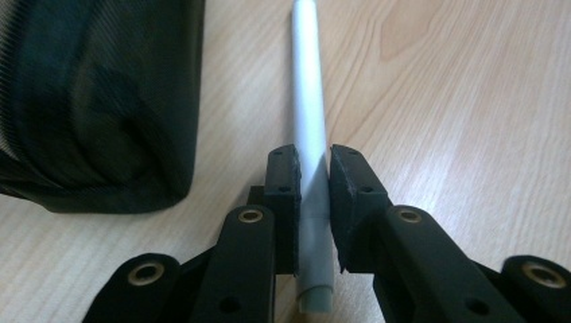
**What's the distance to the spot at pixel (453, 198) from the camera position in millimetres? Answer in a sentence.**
I'd say 119 mm.

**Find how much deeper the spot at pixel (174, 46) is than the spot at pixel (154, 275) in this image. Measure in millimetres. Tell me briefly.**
About 29 mm further away.

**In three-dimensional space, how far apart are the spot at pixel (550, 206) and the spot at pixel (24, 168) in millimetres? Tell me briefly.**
Close to 178 mm.

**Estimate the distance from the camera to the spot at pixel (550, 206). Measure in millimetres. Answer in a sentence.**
Its depth is about 118 mm.

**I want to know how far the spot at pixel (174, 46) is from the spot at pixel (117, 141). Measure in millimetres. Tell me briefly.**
Estimated: 37 mm.

